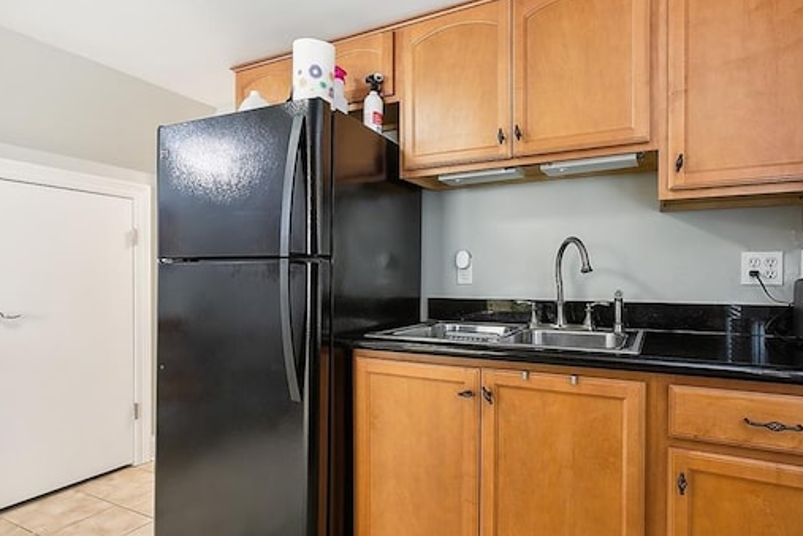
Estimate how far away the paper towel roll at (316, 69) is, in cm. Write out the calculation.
Edge pixels: (313, 38), (313, 98)
Physical size ≈ 22.7 cm
Apparent size = 98 - 38 = 60 px
Focal length ≈ 460 px
Distance from the camera = focal length × physical size / apparent size = 460 × 22.7 / 60 = 174.0 cm
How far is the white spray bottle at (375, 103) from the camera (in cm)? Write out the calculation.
Edge pixels: (376, 72), (376, 131)
Physical size ≈ 24.7 cm
Apparent size = 131 - 72 = 59 px
Distance from the camera = focal length × physical size / apparent size = 460 × 24.7 / 59 = 192.6 cm
